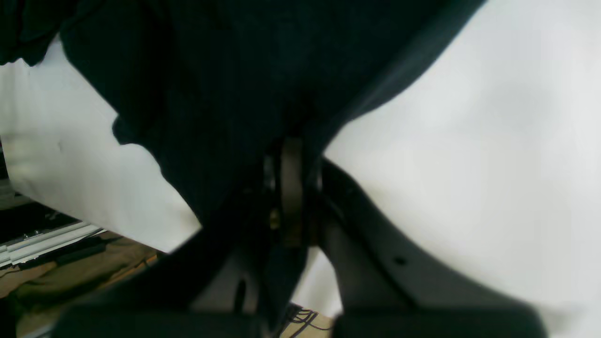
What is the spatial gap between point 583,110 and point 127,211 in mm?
361

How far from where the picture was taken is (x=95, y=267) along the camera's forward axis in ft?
3.696

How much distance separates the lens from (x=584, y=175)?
11.1 centimetres

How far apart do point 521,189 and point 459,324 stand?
11.9 cm

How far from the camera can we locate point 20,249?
847mm

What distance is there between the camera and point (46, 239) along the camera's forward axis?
91.8 cm

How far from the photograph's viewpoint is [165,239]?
0.839 feet

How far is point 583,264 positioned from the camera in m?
0.117

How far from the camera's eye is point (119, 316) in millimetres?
39

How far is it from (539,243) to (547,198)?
23 millimetres

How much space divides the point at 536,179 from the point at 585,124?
0.029 meters

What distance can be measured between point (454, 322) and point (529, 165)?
0.120 meters

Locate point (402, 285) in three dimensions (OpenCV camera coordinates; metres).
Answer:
(0.020, 0.023, 0.050)

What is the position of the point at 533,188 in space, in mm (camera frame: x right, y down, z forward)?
(110, 9, 121)

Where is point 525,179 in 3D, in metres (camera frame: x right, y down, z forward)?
(0.107, 0.005, 0.122)

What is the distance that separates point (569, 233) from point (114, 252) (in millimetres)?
1542

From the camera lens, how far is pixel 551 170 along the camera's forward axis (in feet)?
0.380

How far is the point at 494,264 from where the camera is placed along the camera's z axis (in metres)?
0.134
